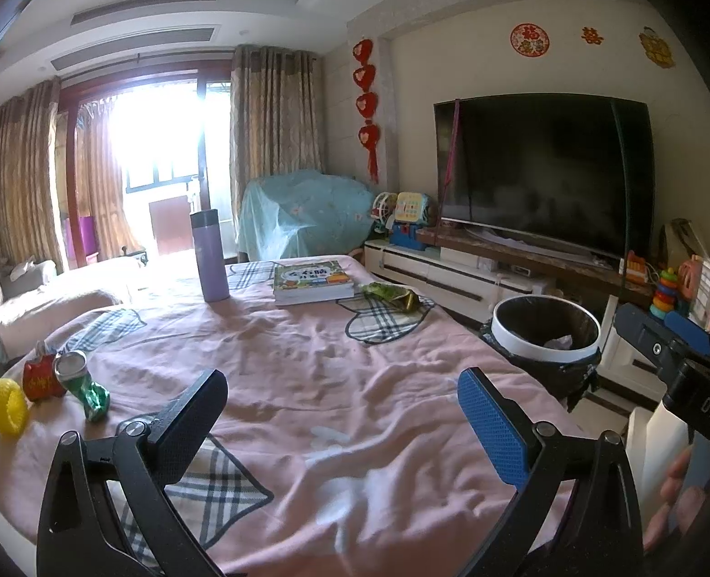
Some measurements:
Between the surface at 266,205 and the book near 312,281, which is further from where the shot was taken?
surface at 266,205
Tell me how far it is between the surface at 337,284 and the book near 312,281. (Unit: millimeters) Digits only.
54
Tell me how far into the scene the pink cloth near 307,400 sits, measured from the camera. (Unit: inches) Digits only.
11.4
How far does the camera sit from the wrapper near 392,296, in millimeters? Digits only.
513
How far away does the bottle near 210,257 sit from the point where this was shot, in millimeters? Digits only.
532
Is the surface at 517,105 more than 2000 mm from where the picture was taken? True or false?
false
